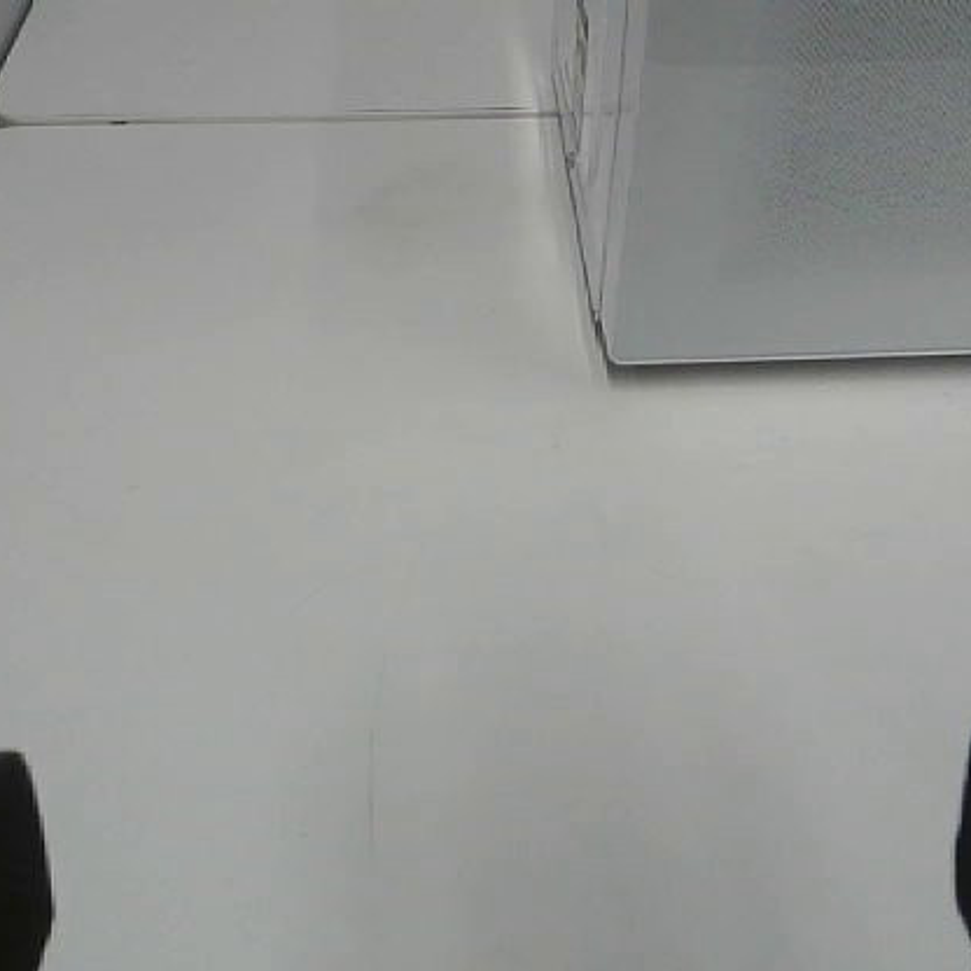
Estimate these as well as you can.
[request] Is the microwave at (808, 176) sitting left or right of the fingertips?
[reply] right
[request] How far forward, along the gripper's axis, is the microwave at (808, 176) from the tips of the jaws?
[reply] 36.5 cm
